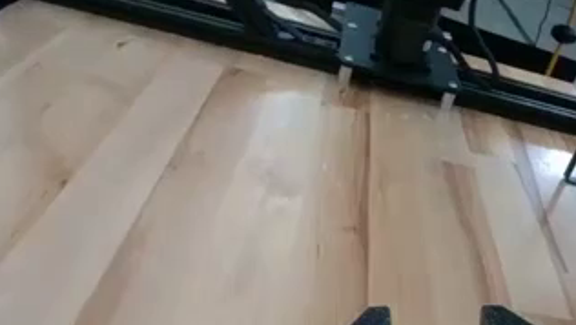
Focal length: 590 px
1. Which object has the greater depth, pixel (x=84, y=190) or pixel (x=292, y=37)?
Pixel (x=292, y=37).
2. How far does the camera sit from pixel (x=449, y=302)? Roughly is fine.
About 33 centimeters.
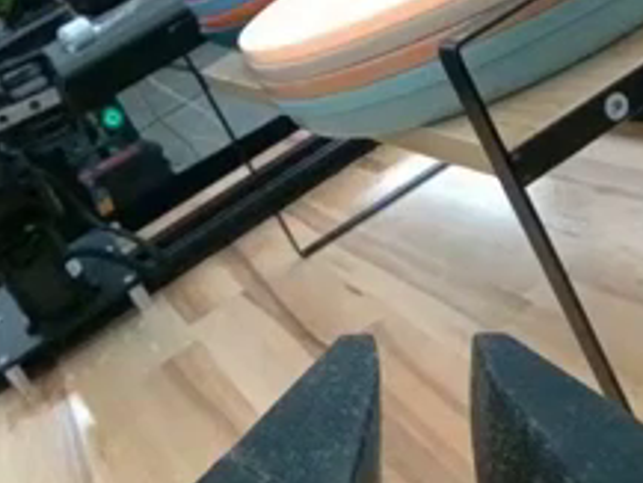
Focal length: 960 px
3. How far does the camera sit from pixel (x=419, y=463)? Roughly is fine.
About 40 centimeters.
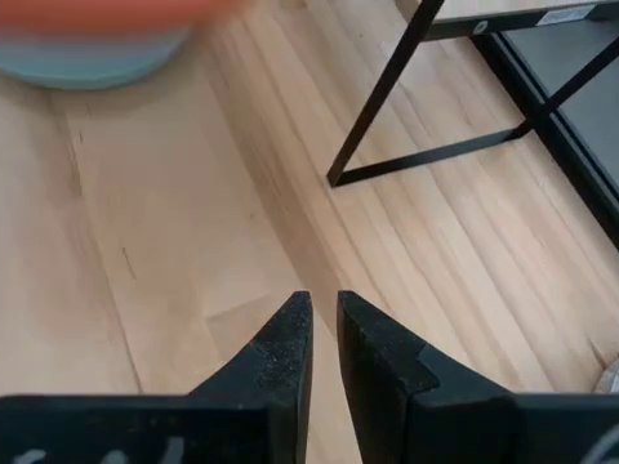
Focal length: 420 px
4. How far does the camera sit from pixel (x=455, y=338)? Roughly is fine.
About 29 centimeters.
